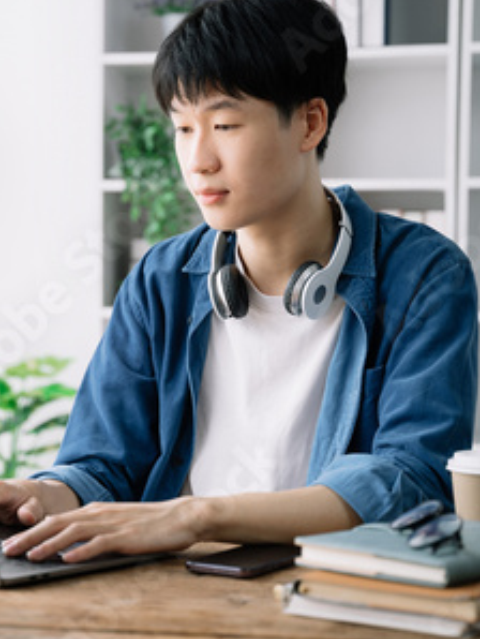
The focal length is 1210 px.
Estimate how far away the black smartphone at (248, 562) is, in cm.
126.7
